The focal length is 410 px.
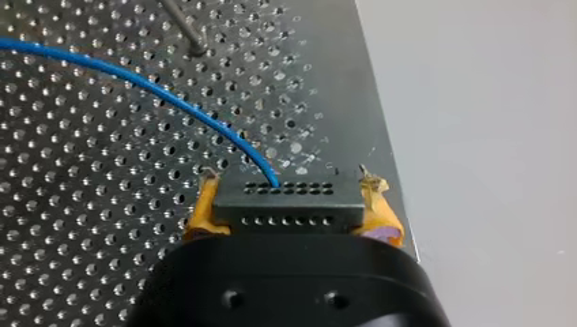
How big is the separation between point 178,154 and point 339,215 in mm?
255

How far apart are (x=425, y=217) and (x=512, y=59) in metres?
0.149

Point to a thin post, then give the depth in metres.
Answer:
[185,32], 0.312 metres

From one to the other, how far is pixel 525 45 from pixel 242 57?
0.234 m

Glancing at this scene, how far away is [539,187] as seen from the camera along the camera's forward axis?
1.091 ft

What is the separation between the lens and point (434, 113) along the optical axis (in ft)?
1.110

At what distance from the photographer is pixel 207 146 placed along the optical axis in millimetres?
340

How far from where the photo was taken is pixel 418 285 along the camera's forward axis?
7.9 centimetres

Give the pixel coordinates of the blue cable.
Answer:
(169, 98)

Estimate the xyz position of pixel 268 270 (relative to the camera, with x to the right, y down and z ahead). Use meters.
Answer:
(-0.004, 0.018, 0.079)

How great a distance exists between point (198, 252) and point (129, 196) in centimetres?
27.9

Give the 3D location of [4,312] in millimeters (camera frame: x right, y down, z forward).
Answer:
(-234, 113, 334)

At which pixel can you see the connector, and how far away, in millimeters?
(289,211), 109 millimeters

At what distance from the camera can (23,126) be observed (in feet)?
1.129

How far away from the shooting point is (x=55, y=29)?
34.8 cm

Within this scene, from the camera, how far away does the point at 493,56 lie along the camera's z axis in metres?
0.340

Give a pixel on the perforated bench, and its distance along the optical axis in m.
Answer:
[82,225], 0.337 m

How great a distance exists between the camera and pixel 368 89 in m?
0.337
